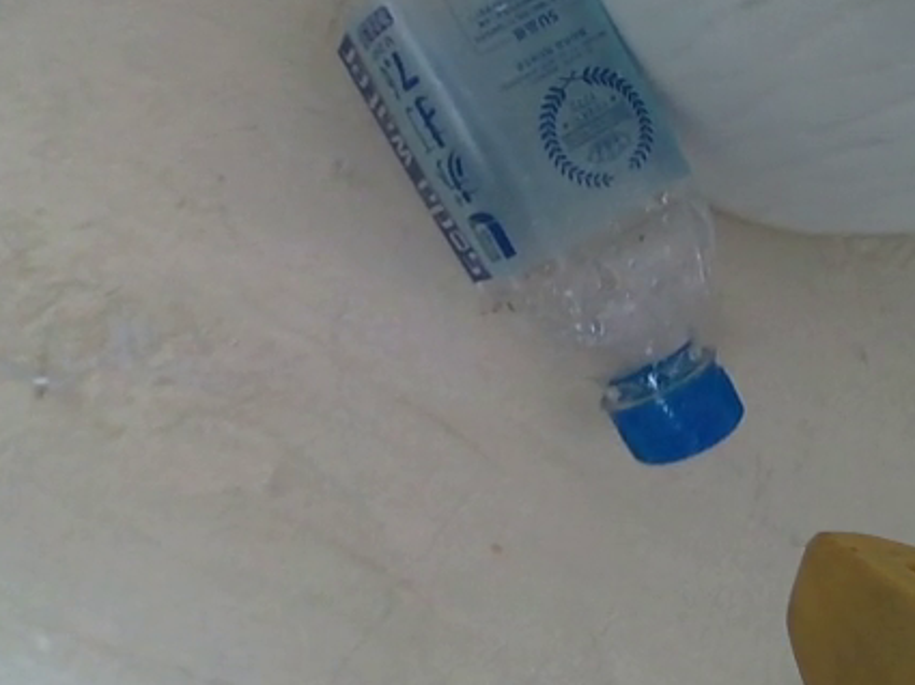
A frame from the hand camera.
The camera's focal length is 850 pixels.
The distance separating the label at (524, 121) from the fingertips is one hundred thirty-one millimetres.
